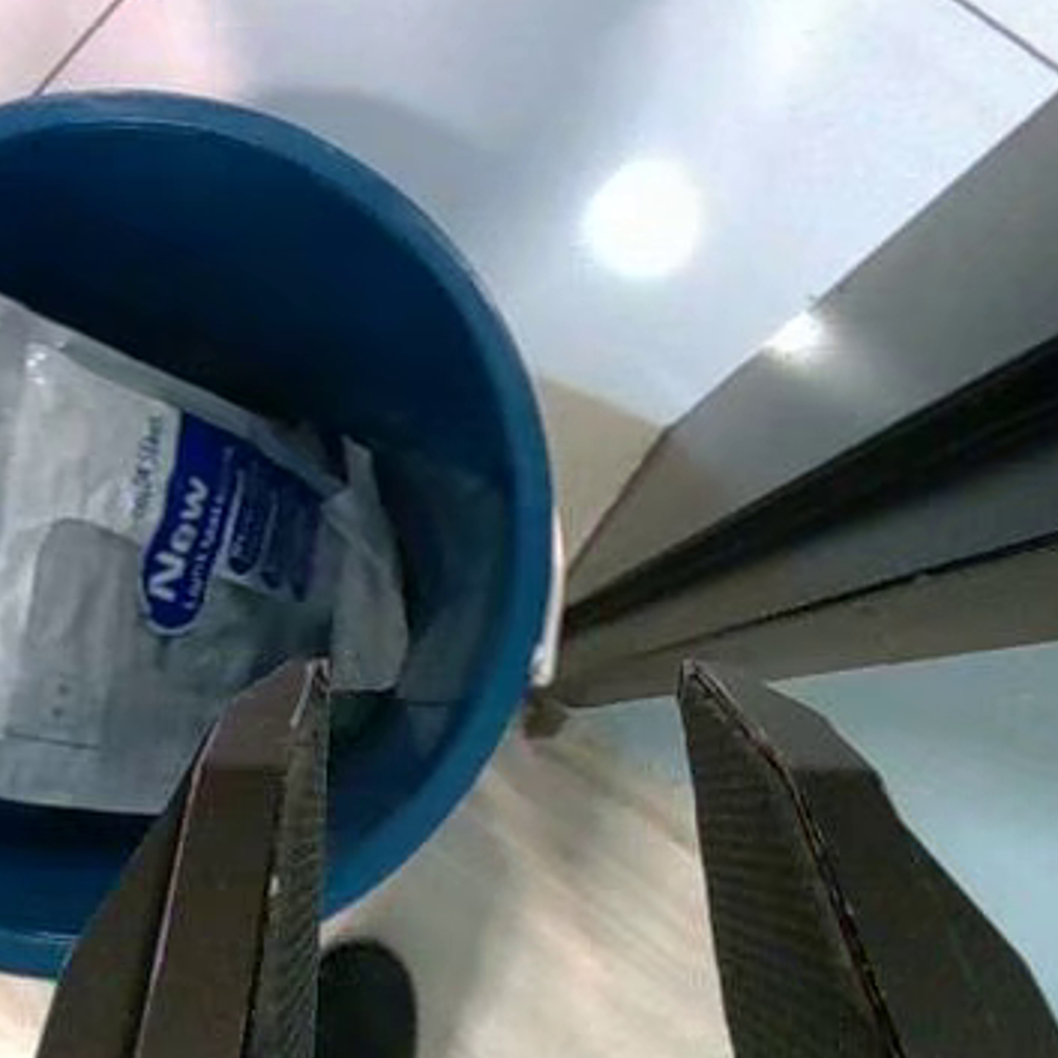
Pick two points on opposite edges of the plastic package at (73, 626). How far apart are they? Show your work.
Physical size ≈ 18.1 cm
Edge pixels: (35, 803), (131, 360)
Apparent size = √((131 - 35)² + (803 - 360)²) = 453 px
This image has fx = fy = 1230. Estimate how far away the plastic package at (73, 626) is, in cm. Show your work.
Depth = focal length · physical size / apparent size = 1230 · 18.1 / 453 = 49.1 cm
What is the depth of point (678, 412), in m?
0.730
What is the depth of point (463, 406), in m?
0.468
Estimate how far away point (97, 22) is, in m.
0.749
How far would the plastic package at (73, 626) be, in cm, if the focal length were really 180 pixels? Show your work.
Depth = focal length · physical size / apparent size = 180 · 18.1 / 453 = 7.2 cm
